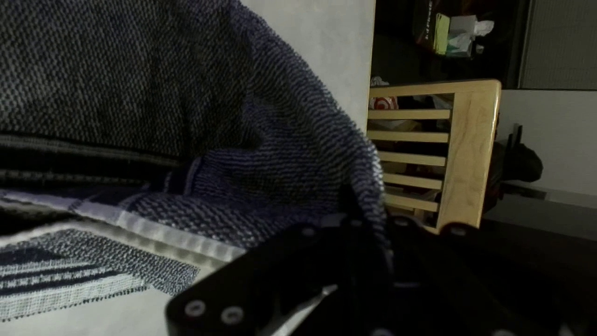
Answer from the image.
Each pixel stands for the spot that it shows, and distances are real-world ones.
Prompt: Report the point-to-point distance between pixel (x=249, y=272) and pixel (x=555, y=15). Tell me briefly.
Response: From pixel (x=249, y=272) to pixel (x=555, y=15) it is 413.1 centimetres.

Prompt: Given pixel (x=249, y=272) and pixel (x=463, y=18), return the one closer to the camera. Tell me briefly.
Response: Depth-wise, of pixel (x=249, y=272) and pixel (x=463, y=18), the nearer is pixel (x=249, y=272).

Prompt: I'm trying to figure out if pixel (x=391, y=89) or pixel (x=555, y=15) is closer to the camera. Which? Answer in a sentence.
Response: Checking pixel (x=391, y=89) against pixel (x=555, y=15), the one with less depth is pixel (x=391, y=89).

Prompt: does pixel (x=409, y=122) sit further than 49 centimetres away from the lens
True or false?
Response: true

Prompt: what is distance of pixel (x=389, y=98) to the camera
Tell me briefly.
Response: Pixel (x=389, y=98) is at a depth of 101.2 centimetres.

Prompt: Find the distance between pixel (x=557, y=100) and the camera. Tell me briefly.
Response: In camera coordinates, pixel (x=557, y=100) has a depth of 321.5 centimetres.

